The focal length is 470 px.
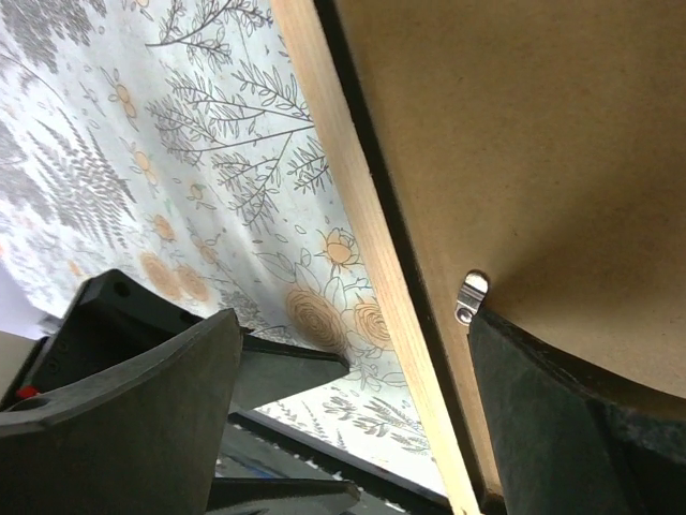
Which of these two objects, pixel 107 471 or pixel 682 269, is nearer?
pixel 107 471

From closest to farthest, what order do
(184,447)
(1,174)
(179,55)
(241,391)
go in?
1. (184,447)
2. (179,55)
3. (241,391)
4. (1,174)

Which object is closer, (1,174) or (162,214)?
(162,214)

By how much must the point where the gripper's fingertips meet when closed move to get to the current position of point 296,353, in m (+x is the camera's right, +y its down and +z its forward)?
(-0.026, 0.026, 0.072)

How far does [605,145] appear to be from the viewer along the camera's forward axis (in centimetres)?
10.7

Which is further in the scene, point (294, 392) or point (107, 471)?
point (294, 392)

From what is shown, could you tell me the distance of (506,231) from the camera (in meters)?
0.134

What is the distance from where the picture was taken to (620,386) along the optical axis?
0.081 metres

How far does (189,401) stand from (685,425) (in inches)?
3.67

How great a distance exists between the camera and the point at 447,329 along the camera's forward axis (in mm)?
169

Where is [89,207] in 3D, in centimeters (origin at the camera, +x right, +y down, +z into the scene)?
(-18.2, -3.6, 33.7)

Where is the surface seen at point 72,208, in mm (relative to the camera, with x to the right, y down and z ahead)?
(-206, -37, 358)

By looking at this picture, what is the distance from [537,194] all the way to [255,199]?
0.410 ft

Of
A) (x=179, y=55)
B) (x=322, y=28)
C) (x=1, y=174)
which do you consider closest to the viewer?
(x=322, y=28)

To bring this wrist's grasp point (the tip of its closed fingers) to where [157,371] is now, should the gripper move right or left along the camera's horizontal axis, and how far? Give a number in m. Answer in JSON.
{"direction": "left", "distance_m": 0.041}

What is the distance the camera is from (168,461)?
0.096 metres

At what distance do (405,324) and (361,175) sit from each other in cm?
5.9

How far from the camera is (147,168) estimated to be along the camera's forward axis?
25.5cm

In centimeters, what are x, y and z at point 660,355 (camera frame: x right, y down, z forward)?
(8.8, 2.7, 12.4)

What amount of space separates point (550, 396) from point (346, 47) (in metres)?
0.110

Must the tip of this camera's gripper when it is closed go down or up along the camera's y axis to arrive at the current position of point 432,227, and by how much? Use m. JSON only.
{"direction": "up", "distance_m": 0.030}

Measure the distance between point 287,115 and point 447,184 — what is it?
0.066 m

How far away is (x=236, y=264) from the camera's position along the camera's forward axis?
25.0 centimetres

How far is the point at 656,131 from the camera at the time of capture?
0.325ft

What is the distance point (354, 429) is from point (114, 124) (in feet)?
0.704

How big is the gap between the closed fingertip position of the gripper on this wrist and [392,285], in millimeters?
26

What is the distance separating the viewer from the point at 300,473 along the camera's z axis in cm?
35.1
